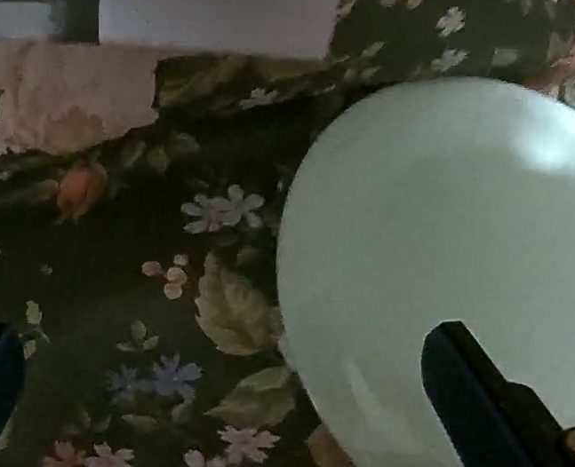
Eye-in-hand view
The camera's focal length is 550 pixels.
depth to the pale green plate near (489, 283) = 19.0 cm
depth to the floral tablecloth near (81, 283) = 16.3 cm
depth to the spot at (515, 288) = 19.1 cm
